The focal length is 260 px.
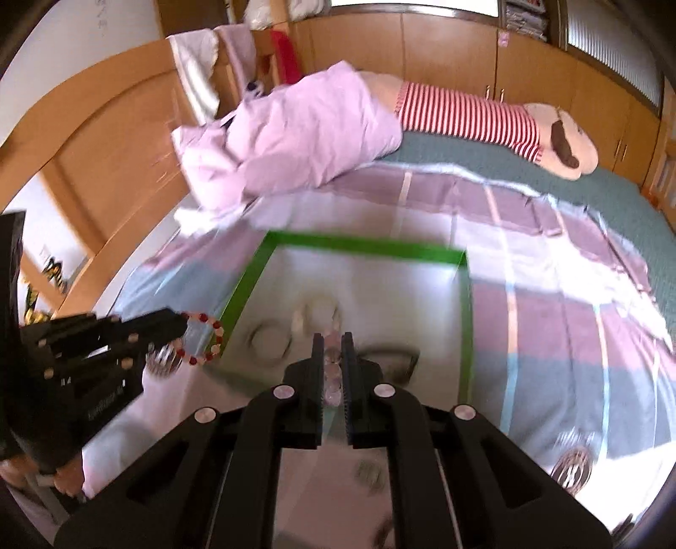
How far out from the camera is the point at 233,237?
46.3cm

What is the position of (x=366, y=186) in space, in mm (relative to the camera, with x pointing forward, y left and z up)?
(551, -72, 197)

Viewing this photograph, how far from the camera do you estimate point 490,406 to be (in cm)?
23.9

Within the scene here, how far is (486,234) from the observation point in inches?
16.53

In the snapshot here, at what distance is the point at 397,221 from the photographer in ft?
1.53

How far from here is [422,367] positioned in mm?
287

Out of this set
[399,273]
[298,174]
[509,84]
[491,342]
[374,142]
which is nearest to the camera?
[491,342]

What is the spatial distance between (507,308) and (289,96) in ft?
2.18

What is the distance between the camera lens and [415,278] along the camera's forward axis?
358mm

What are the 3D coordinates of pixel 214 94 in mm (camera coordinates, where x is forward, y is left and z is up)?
(523, 324, 489)

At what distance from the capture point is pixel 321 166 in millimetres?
537

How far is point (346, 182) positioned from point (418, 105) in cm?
45.5

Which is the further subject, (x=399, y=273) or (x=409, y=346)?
(x=399, y=273)

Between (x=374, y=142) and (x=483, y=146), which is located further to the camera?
(x=483, y=146)

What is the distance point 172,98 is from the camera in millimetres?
436

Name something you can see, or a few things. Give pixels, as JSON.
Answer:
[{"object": "pale pink beaded bracelet", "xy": [332, 372]}]

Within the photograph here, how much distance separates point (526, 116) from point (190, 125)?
1055 millimetres

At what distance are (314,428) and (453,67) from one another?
117.6cm
